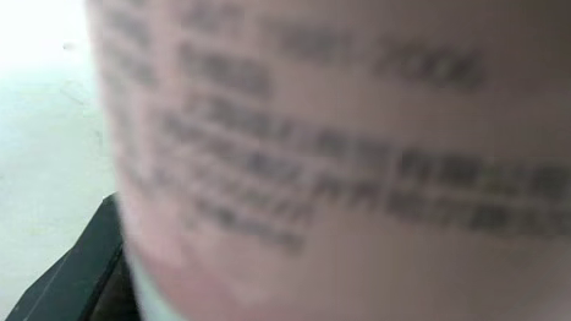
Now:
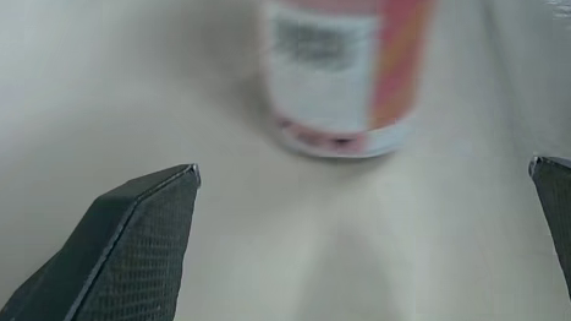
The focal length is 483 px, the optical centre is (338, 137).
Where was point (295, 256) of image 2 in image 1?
out of view
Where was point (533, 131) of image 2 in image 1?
out of view
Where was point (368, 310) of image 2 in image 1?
out of view
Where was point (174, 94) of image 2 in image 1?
out of view
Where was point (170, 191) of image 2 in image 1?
on the gripper
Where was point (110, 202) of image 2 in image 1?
on the gripper
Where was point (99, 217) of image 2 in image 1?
on the gripper
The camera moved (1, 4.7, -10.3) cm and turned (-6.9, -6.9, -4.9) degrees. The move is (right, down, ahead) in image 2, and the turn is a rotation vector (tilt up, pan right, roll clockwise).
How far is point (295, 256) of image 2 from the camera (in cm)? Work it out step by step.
Match in image 1: out of view, so can't triangulate
Estimated depth ≈ 13.2 cm
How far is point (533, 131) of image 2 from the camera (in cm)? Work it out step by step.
Match in image 1: out of view, so can't triangulate
Estimated depth ≈ 18.0 cm
